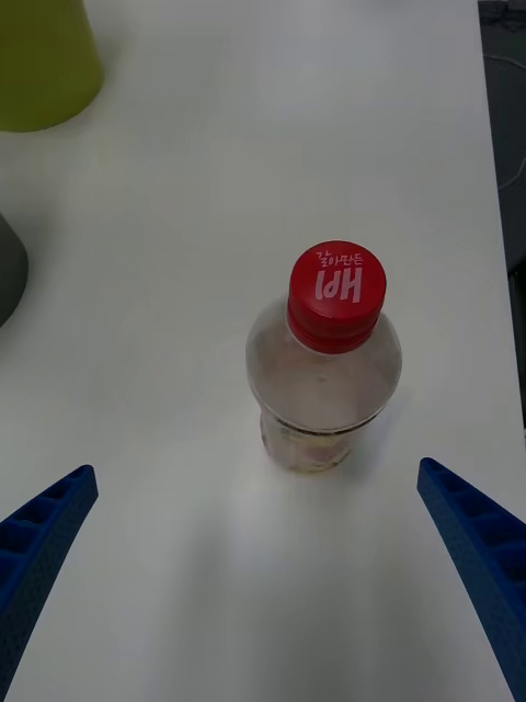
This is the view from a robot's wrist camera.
**The point at (79,415) and the bottle @ (322,373): distance? I need it in centimetres. Tell me briefly.**
Somewhere around 24.7 cm.

**What's the distance to the point at (328,360) from the camera position? I need it in centimetres. Tell me briefly.**
15.9 cm from the camera.

**As seen in the photo, which lies farther from the camera: the bottle @ (322,373) or the point at (390,221)? Answer in a sentence.**
I think the point at (390,221).

**The point at (446,70): how much farther than the point at (79,415)? I need it in centimetres. Tell me briefly.**
12.0 cm more distance.

**How far from the camera would you say the point at (353,15) is? I need it in centimetres. Tell me briefly.**
Approximately 50.7 cm.

**Could you tell me how far apart the point at (183,460) and the point at (328,360) really are? I need it in centimetres. Tell me briefly.**
Roughly 19.8 cm in a straight line.

**Is the point at (109,8) further away from the camera than the point at (183,460)? Return a boolean.**
true

**What's the 3D distance the point at (353,15) to the point at (446,70)? I need it in centimetres. Tell me briefly.**
Looks like 14.0 cm.

